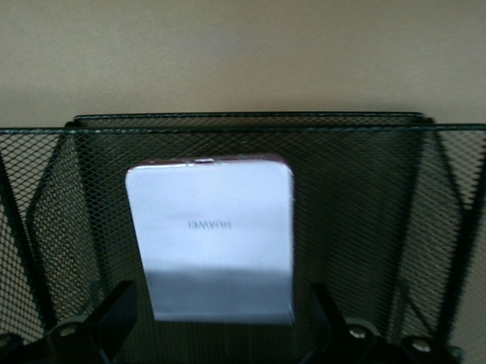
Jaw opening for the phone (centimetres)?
6.9 cm.

